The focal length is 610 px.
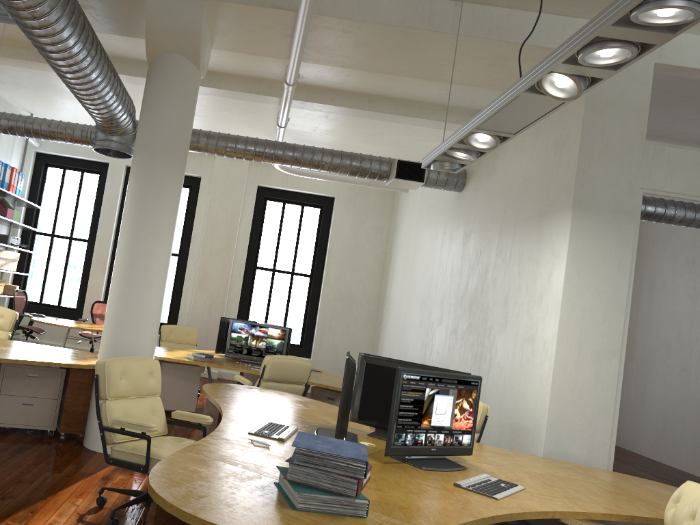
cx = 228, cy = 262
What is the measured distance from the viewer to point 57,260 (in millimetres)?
17934

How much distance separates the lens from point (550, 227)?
5.51m

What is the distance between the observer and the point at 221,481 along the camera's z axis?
2605 millimetres

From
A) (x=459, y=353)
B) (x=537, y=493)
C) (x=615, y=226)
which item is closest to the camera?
(x=537, y=493)

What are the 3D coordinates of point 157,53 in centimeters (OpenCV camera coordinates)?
(-67, -196, 569)

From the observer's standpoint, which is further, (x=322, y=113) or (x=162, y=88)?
(x=322, y=113)

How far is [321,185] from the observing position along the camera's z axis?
40.1 ft

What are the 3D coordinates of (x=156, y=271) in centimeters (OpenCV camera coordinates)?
(-66, 9, 559)

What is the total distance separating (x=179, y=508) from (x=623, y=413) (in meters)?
12.0

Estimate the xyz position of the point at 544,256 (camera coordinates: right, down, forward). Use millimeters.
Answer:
(2886, -53, 5544)

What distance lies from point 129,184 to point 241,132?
514cm

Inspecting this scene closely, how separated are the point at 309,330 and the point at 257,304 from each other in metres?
7.51

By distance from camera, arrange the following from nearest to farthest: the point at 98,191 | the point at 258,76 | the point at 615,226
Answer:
the point at 615,226 < the point at 258,76 < the point at 98,191

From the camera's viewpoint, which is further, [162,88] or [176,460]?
[162,88]

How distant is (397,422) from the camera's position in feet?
11.3

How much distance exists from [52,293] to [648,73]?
15.6 metres

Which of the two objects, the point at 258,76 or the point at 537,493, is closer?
the point at 537,493

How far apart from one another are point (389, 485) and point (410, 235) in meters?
7.97

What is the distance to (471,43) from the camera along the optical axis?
5.44 m

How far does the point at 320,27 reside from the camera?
5.58 meters

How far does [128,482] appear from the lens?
4708 mm

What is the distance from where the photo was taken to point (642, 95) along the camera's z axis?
17.2 ft

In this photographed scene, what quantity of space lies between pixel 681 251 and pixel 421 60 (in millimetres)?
7710
